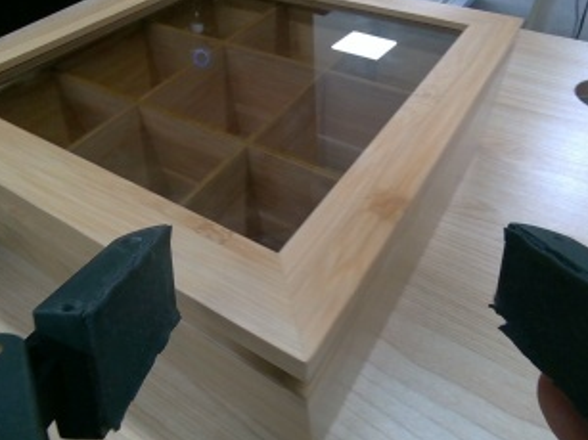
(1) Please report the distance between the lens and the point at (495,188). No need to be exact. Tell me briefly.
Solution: Depth: 0.26 metres.
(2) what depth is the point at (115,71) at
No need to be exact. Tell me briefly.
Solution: Estimated at 0.27 metres.
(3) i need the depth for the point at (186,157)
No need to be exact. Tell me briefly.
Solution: Maybe 0.21 metres.
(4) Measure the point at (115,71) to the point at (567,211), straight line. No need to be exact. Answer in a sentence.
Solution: They're about 0.29 metres apart.
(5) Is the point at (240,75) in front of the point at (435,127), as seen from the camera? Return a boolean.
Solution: false
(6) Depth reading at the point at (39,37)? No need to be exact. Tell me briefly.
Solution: 0.24 metres from the camera.
